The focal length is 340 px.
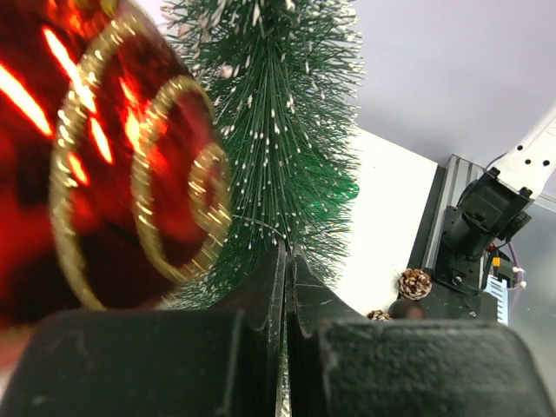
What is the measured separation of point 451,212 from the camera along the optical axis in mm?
625

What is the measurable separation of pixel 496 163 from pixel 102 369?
1.775ft

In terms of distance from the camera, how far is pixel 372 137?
79.3 centimetres

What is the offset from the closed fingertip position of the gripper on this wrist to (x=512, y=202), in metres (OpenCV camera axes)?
(0.311, -0.028, 0.306)

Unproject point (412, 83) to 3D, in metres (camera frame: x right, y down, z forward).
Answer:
(0.288, -0.278, 0.747)

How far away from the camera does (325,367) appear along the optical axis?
0.03 meters

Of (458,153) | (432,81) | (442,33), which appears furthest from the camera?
(458,153)

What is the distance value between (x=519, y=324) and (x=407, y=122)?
0.49m

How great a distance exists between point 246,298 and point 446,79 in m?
0.78

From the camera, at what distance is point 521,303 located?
1.706ft

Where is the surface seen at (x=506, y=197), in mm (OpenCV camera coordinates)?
(306, -16, 460)

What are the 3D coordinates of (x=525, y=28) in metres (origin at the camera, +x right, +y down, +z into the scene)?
(0.434, -0.324, 0.601)

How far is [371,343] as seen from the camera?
0.103ft

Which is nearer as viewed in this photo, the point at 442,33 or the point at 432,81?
the point at 442,33

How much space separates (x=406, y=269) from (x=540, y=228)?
0.36m

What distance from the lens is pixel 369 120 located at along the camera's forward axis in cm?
84.3

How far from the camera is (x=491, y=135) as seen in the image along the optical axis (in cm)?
73.9

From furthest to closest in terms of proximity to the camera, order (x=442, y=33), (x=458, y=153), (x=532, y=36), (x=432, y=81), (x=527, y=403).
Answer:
(x=458, y=153) > (x=432, y=81) > (x=442, y=33) > (x=532, y=36) > (x=527, y=403)

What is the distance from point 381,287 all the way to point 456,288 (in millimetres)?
118

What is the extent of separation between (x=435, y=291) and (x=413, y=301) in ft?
0.27

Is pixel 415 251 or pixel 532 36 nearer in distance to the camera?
pixel 415 251

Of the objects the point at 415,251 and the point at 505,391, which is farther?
the point at 415,251

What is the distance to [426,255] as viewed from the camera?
55.5cm

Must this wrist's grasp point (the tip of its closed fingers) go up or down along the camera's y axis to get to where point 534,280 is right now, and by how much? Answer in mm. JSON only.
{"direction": "down", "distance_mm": 100}

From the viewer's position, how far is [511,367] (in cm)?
3.0

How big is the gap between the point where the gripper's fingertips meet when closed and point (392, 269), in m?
0.41

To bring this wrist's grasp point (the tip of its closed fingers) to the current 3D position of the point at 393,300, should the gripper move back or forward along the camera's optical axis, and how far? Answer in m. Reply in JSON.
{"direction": "forward", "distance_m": 0.330}
